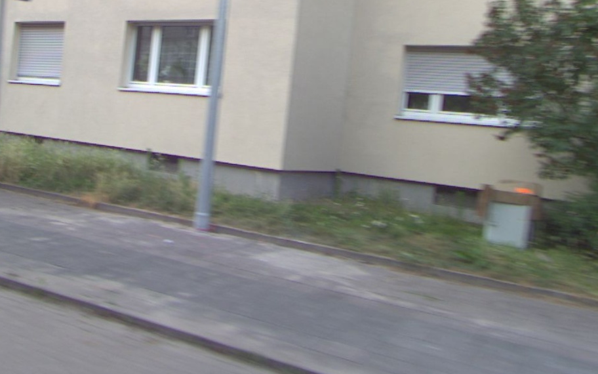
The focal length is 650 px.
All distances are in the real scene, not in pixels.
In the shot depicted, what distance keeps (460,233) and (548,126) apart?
1.85 meters

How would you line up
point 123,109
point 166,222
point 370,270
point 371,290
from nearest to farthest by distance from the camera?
point 371,290
point 370,270
point 166,222
point 123,109

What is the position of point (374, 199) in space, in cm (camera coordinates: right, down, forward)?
(127, 20, 1178)

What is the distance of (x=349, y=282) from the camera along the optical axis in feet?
23.0

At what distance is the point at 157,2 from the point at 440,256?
24.2ft

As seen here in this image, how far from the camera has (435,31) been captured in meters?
12.7

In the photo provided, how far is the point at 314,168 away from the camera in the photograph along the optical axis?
12.5 m

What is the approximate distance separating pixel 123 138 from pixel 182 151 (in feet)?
5.00

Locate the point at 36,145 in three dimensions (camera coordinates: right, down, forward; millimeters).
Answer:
(-5072, -748, 11895)

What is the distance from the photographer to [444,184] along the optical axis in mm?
12706

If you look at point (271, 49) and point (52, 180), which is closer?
point (52, 180)

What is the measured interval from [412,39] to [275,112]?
3358 mm

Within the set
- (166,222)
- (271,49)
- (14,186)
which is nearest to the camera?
(166,222)

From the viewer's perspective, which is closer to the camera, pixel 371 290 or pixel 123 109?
pixel 371 290

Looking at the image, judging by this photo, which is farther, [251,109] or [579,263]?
[251,109]

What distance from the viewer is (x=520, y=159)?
1216 cm

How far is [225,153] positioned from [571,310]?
638 cm

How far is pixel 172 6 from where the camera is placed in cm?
1223

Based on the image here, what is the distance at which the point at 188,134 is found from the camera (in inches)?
477

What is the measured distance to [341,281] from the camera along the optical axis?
7056 millimetres

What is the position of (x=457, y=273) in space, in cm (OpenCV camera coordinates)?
(174, 94, 782)

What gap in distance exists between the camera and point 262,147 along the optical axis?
11.5 metres

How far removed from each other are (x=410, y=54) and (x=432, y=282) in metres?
6.53
